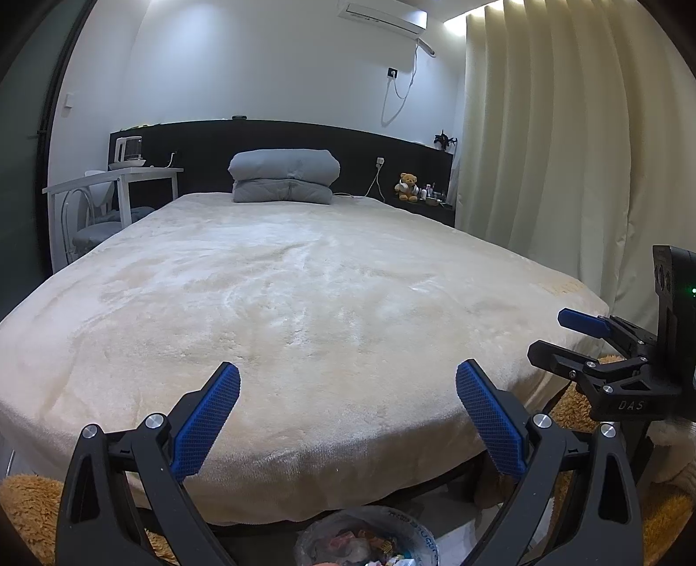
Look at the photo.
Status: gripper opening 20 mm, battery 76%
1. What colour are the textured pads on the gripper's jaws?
Blue
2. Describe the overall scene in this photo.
This is a bedroom with a large bed under a pale, fluffy cover, with grey bedding stacked near a dark headboard. A small table and a chair stand on the left, and long curtains hang on the right beside a teddy bear. In the foreground are gripper jaws, with a lined bin of rubbish between them.
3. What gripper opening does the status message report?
20 mm
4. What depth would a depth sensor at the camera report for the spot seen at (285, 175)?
5.0 feet
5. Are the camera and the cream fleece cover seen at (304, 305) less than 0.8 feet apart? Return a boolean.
False
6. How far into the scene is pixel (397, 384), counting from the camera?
0.9 feet
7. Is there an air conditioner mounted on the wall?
Yes, an air conditioner is mounted high on the wall.
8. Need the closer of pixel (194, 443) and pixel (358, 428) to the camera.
Pixel (194, 443)
